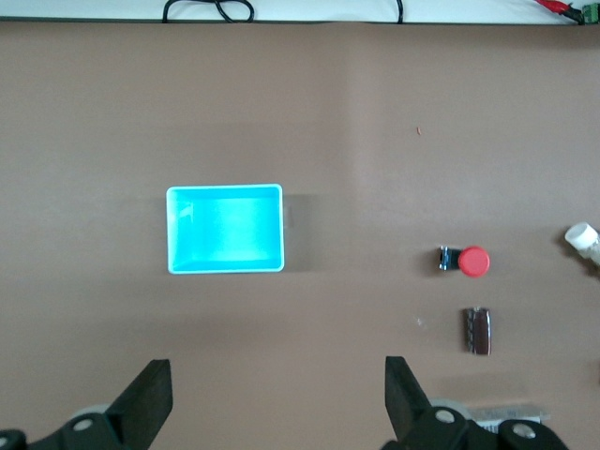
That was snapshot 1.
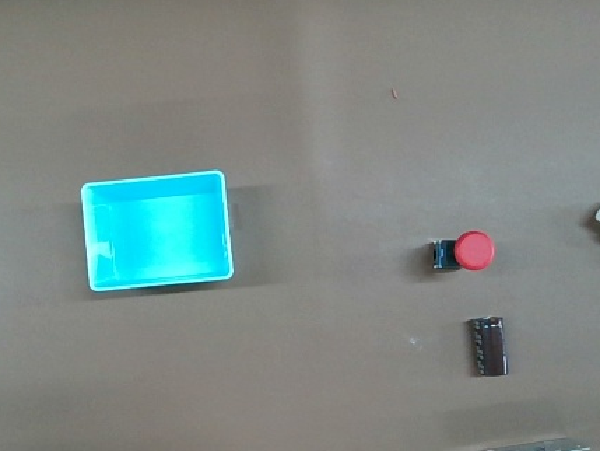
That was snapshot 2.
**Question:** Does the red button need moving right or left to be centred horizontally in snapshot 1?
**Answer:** left

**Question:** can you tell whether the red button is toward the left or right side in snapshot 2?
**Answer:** right

